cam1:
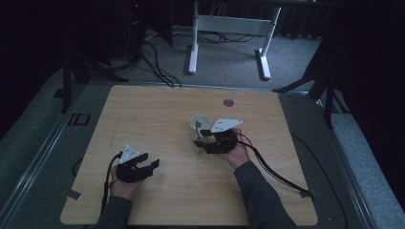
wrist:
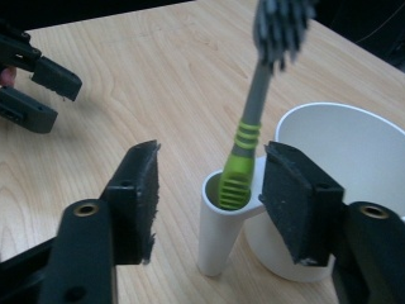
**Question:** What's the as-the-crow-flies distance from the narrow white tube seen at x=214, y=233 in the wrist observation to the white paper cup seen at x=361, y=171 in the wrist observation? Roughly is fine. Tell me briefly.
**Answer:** I'd say 0.11 metres.

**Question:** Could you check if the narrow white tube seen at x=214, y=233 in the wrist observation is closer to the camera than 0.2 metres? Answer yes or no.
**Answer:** yes

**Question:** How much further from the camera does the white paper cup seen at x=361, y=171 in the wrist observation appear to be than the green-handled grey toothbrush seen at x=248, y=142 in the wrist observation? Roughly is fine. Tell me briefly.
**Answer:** 0.09 metres, approximately.

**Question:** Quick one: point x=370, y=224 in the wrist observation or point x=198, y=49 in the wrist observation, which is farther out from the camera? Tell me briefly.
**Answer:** Point x=198, y=49 in the wrist observation is more distant.

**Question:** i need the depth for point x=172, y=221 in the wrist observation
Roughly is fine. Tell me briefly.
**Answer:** 0.21 metres or so.

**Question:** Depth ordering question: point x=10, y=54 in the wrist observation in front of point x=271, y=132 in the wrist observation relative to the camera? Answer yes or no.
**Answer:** yes

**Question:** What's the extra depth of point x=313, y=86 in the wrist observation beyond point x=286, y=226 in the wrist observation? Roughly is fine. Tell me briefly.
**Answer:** Point x=313, y=86 in the wrist observation sits 0.26 metres further back.

